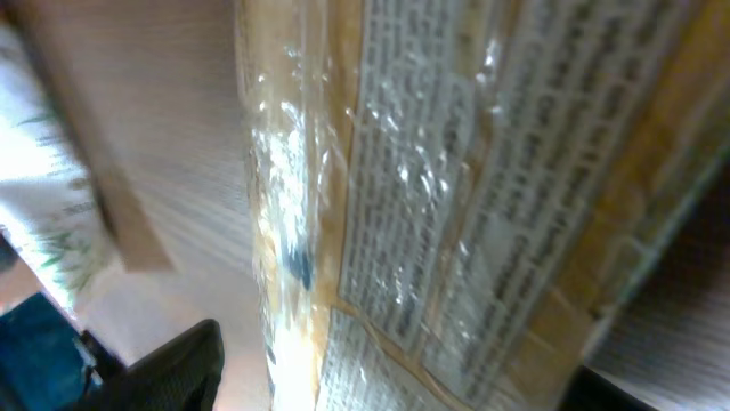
Depth of point column 323, row 94 from the viewer?
A. 2 inches
B. 4 inches
Answer: B
For the log: distance between point column 111, row 33 and point column 623, row 335?
A. 14 inches
B. 23 inches
C. 9 inches
Answer: C
What depth does the camera see point column 391, row 185 at?
A. 4 inches
B. 7 inches
Answer: A
